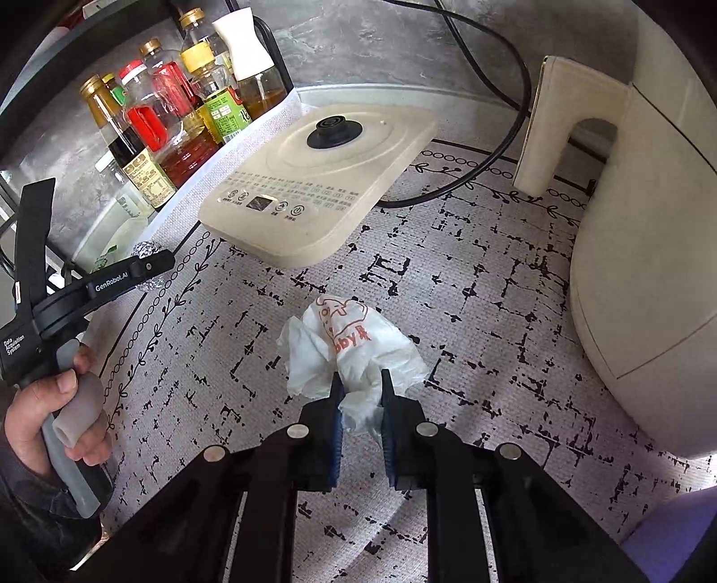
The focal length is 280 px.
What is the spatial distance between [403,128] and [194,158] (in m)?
0.240

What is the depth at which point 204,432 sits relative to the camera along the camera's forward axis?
15.2 cm

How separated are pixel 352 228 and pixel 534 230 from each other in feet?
0.449

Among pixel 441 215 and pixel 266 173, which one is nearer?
pixel 441 215

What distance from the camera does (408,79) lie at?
21.9cm

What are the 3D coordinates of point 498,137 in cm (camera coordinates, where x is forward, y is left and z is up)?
(20.9, -13.8, 16.9)

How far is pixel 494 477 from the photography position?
5.9 centimetres

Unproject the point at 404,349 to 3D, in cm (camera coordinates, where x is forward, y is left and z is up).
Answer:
(13.0, -2.2, -2.0)

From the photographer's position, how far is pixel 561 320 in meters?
0.138

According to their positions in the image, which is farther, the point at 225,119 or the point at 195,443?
the point at 225,119

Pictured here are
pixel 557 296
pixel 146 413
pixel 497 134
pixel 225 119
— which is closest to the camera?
pixel 557 296

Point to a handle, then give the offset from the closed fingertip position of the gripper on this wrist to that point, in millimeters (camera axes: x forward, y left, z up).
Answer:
(547, 123), offset (-24, -110, 145)

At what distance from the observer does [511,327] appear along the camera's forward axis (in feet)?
0.472

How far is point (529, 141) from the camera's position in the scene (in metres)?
0.126

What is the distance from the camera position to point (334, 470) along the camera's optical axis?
0.068 meters

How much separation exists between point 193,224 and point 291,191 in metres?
0.147

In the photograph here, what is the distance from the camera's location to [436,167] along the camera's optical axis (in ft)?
0.727

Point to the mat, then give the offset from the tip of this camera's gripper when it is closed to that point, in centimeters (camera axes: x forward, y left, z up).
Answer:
[471, 313], offset (2.5, -6.6, 3.3)

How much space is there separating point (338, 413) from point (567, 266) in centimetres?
17.7
